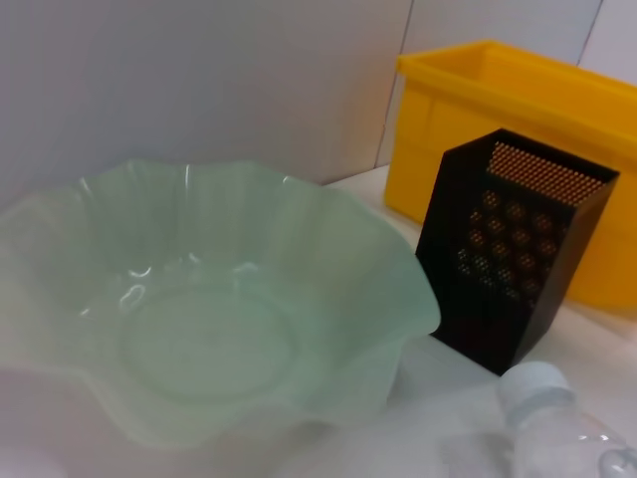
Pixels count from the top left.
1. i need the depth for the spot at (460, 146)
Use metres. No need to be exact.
0.32 m.
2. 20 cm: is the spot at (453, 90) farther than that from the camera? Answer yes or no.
Yes.
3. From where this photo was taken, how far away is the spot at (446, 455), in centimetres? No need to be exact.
29 cm.
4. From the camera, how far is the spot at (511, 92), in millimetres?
503 mm.
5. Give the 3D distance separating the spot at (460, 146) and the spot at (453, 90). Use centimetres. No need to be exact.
9 cm.
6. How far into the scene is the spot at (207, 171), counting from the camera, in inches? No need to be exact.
14 in.
